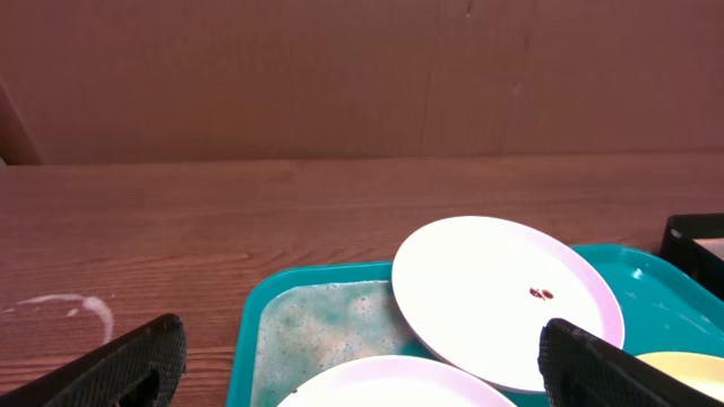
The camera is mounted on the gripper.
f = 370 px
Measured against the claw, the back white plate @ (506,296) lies right.
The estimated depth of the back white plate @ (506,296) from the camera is 34 cm.
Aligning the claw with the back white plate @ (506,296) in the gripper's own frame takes 13 cm right and 15 cm down.
